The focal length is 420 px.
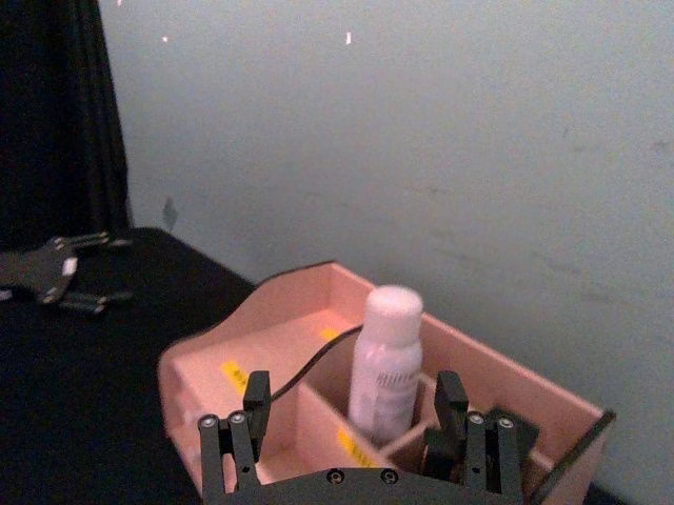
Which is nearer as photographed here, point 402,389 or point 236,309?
point 402,389

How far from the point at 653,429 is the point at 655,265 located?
136 mm

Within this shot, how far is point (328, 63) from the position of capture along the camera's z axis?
474 mm

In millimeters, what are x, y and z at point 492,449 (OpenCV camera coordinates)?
(50, 63, 131)

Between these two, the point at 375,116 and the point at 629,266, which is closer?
the point at 629,266

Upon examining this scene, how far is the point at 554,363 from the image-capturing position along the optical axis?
14.56 inches

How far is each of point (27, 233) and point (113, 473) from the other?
74.9cm

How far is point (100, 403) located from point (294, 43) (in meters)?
0.460

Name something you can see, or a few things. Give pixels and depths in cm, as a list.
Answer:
- pinkish tiered storage box (254, 359): 36.6 cm
- facial cleanser (389, 363): 25.3 cm

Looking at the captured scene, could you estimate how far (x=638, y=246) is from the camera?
305mm

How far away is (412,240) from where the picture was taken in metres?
0.449

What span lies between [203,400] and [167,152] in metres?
0.629

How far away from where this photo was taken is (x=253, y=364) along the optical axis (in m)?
0.359

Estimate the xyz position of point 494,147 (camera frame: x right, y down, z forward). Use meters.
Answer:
(0.140, -0.092, 0.363)

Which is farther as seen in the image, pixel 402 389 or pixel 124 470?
pixel 124 470

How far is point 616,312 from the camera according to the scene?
0.325m

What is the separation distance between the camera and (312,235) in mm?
564

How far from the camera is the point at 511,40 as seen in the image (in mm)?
333
